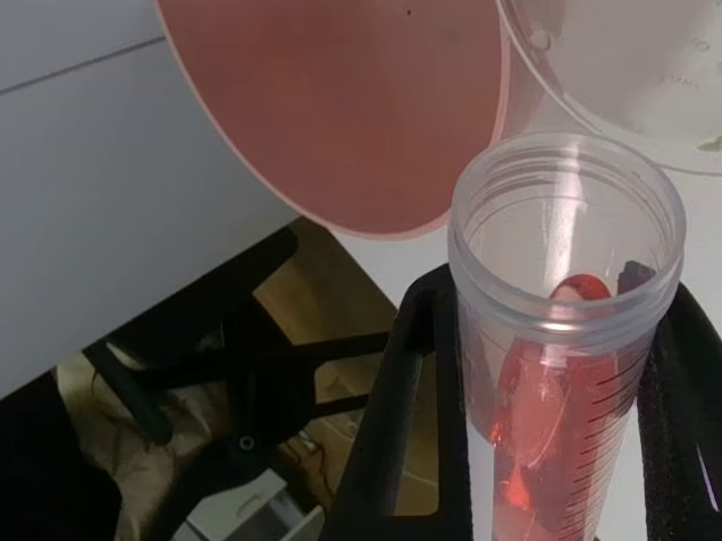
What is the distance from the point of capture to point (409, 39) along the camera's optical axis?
282mm

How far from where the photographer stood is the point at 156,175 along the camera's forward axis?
0.575m

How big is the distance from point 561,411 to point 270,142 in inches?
7.83

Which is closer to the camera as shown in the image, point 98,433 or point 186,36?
point 186,36

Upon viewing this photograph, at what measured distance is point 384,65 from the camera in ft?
0.946

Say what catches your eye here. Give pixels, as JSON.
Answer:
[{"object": "red tube", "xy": [550, 412]}]

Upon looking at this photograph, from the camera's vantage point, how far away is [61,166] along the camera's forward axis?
479mm

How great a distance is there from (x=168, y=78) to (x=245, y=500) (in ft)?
8.063

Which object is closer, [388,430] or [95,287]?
[388,430]

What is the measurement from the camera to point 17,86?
400 mm

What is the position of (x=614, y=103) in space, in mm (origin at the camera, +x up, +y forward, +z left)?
(59, 252, -90)

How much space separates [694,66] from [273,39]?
0.153 metres

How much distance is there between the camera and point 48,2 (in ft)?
1.205

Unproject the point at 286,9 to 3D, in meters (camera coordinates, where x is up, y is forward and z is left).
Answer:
(0.097, 0.287, 0.026)

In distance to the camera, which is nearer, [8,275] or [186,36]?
[186,36]

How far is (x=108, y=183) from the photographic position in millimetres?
533

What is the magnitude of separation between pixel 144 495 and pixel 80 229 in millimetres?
643

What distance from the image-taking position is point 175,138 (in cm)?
55.4
